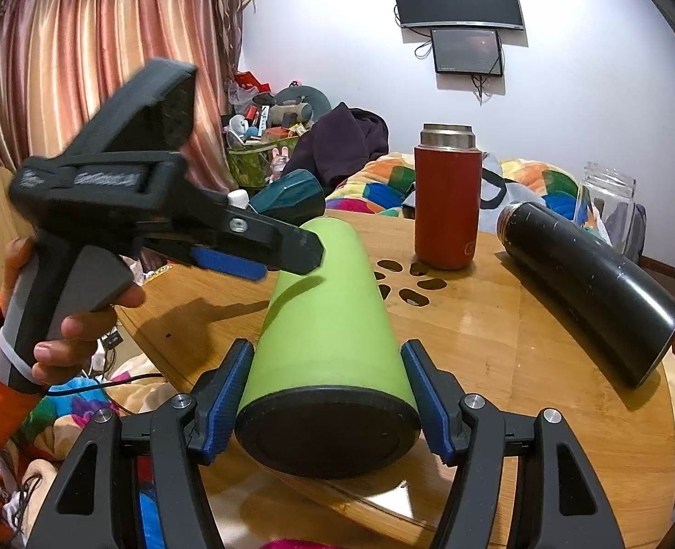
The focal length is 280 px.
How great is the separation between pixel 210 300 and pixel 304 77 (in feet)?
6.905

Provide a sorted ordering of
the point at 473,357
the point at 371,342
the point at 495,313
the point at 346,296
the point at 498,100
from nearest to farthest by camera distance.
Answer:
1. the point at 371,342
2. the point at 346,296
3. the point at 473,357
4. the point at 495,313
5. the point at 498,100

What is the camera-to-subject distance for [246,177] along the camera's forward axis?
6.229 feet

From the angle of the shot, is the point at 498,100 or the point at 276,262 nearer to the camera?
the point at 276,262

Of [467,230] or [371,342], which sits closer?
[371,342]

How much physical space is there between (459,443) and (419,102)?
188.3cm

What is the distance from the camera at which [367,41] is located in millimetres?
1379

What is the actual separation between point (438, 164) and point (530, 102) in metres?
1.646

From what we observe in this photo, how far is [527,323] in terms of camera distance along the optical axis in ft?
0.583

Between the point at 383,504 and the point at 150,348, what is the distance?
0.651 feet

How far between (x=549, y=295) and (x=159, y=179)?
0.910 feet

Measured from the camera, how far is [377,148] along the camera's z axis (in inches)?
39.93

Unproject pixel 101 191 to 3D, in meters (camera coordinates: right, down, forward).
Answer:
(-0.079, -0.028, 0.068)

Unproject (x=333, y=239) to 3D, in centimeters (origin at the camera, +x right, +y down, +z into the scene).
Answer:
(-0.3, -2.2, 18.3)

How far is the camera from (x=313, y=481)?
0.336 ft

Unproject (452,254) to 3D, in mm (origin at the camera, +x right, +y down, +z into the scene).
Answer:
(103, -18, 239)

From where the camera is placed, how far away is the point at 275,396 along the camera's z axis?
7.5 centimetres

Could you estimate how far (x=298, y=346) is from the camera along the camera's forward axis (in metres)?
0.093

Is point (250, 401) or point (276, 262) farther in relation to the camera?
point (276, 262)

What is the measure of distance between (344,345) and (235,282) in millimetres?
203

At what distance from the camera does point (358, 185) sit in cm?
79.8

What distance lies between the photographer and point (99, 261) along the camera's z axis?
10.1cm

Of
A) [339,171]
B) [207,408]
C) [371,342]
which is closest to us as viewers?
[207,408]
